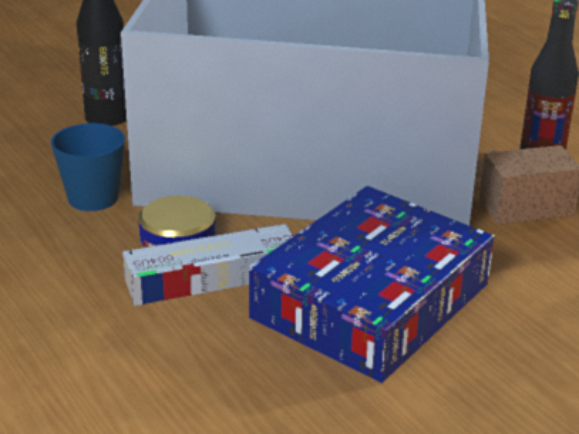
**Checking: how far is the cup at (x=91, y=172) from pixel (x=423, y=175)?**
0.4 m

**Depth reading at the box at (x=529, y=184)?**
1.3 m

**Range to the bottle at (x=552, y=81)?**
1.3 m

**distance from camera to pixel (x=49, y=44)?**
1.7 m

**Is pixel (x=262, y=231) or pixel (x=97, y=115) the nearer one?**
pixel (x=262, y=231)

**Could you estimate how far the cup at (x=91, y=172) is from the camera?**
1.3 m

